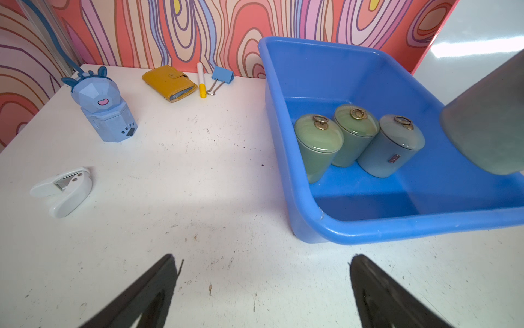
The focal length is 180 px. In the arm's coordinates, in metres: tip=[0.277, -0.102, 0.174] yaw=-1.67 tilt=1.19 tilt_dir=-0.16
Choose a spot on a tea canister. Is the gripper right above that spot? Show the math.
Tea canister: at (399, 140)
Spot straight below the gripper: (242, 302)
Offset right in the picture: about 0.237 m
Offset up in the picture: about 0.195 m
Picture right, in the arm's axes = (cos(yaw), sin(yaw)) = (cos(-1.67), sin(-1.67)) = (-0.099, -0.995)
Picture up, in the arm's axes = (-sin(yaw), cos(yaw)) = (0.995, -0.099)
Move = offset right * picture right + offset up * picture up = 0.237 * (-0.099, -0.995) + 0.195 * (0.995, -0.099) = (0.171, -0.255) m
New position = tip + move = (0.277, -0.102) + (0.171, -0.255) = (0.448, -0.357) m
Distance to move = sqrt(0.171^2 + (-0.255)^2) = 0.307 m
Lined up (within 0.02 m)? 0.307 >= 0.02, so no
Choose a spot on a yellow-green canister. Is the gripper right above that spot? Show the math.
Yellow-green canister: at (357, 122)
Spot straight below the gripper: (242, 302)
Offset right in the picture: about 0.170 m
Offset up in the picture: about 0.221 m
Picture right, in the arm's axes = (cos(yaw), sin(yaw)) = (cos(-1.67), sin(-1.67)) = (-0.099, -0.995)
Picture up, in the arm's axes = (-sin(yaw), cos(yaw)) = (0.995, -0.099)
Move = offset right * picture right + offset up * picture up = 0.170 * (-0.099, -0.995) + 0.221 * (0.995, -0.099) = (0.203, -0.191) m
New position = tip + move = (0.277, -0.102) + (0.203, -0.191) = (0.480, -0.293) m
Distance to move = sqrt(0.203^2 + (-0.191)^2) = 0.279 m
Lined up (within 0.02 m)? 0.279 >= 0.02, so no
